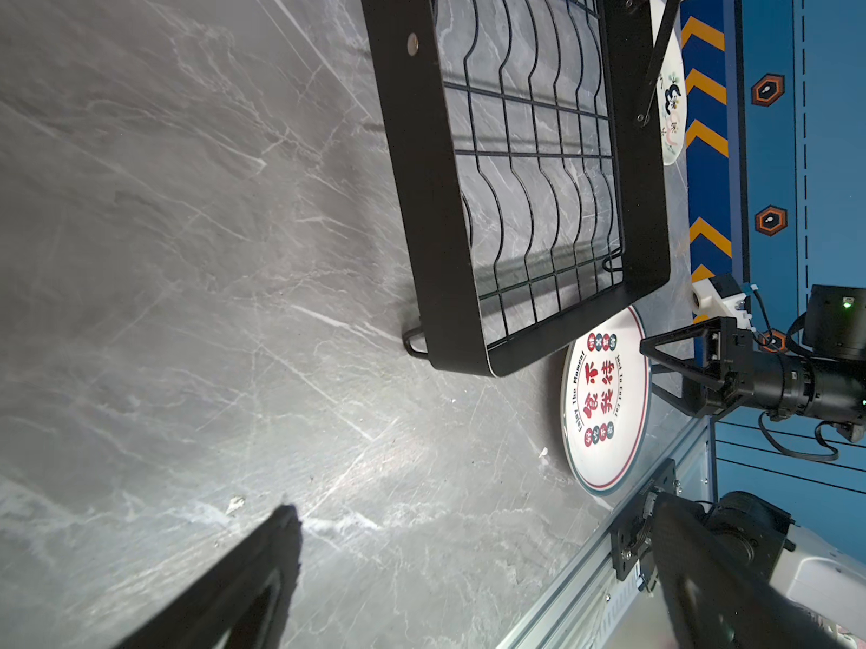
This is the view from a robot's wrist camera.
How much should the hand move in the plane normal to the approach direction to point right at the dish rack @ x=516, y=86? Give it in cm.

The in-plane displacement from the gripper axis to the dish rack @ x=516, y=86 amounts to 3.5 cm to the right and 11.3 cm up.

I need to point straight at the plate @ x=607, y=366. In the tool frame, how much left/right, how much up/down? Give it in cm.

The in-plane displacement from the gripper axis to the plate @ x=607, y=366 amounts to 15.3 cm to the right and 14.9 cm down.

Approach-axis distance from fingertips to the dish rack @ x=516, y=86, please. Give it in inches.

The fingertips would come level with the dish rack @ x=516, y=86 after a forward move of 11.4 in.

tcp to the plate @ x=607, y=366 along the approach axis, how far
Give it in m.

The remaining forward travel before the fingers are even with the plate @ x=607, y=366 is 0.294 m.

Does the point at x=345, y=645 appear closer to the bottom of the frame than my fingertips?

Yes.

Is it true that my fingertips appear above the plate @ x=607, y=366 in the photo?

No.

